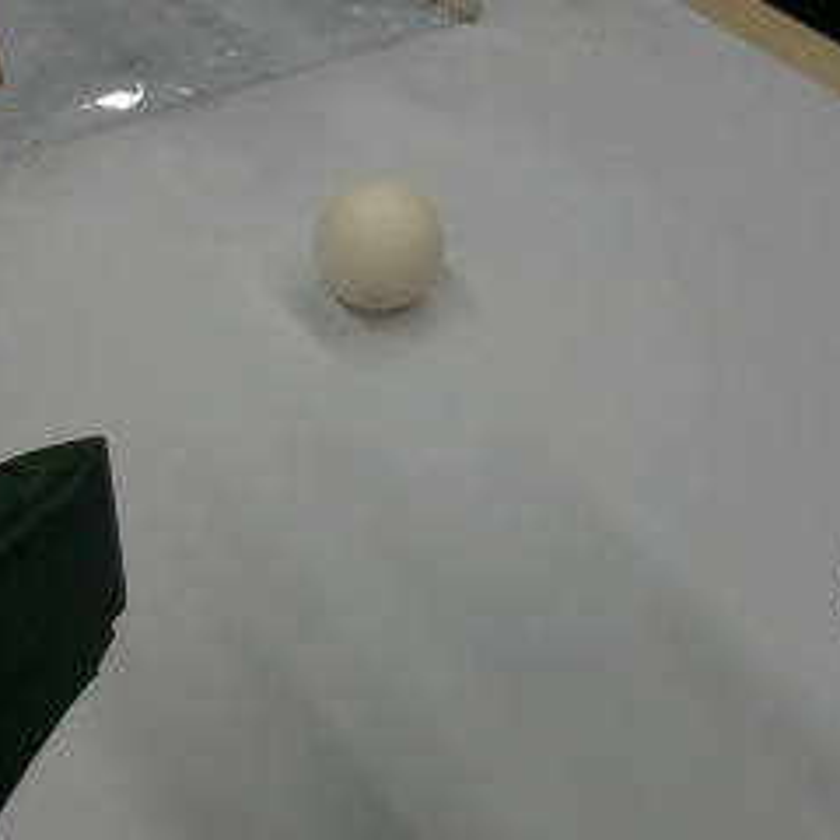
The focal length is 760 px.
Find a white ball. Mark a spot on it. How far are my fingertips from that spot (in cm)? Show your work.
Where the fingertips would meet: pixel (482, 463), depth ~ 11.2 cm
White ball: pixel (379, 232), depth ~ 22.1 cm
Ahead = object depth - fingertip depth = 22.1 - 11.2 = 10.9 cm
Right of the fingertips ~ -2.1 cm
Down from the fingertips ~ -6.0 cm
Straight-line distance = sqrt(ahead**2 + right**2 + down**2) = sqrt(10.9**2 + (-2.1)**2 + (-6.0)**2) = 12.6 cm
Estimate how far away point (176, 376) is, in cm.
22.1
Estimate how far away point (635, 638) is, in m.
0.189
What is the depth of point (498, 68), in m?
0.344
